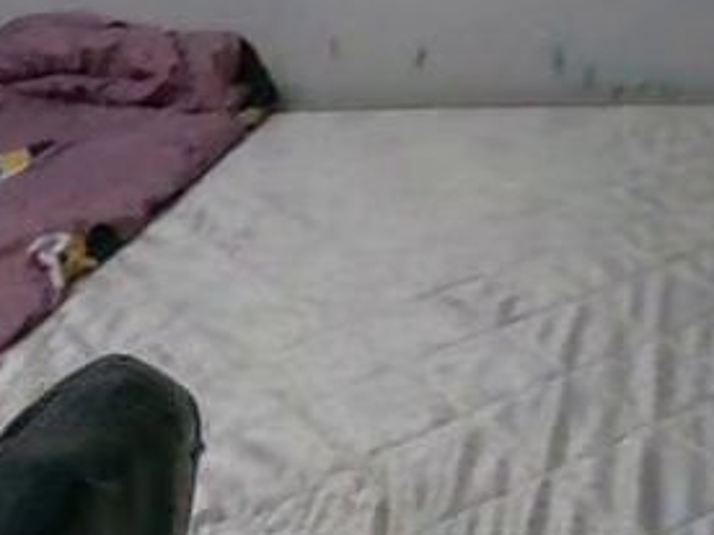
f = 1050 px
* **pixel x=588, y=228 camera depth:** 98 cm
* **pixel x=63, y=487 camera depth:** 7 cm
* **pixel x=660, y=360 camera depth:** 77 cm
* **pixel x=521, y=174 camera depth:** 112 cm
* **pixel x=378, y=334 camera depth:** 86 cm
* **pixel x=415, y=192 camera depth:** 111 cm
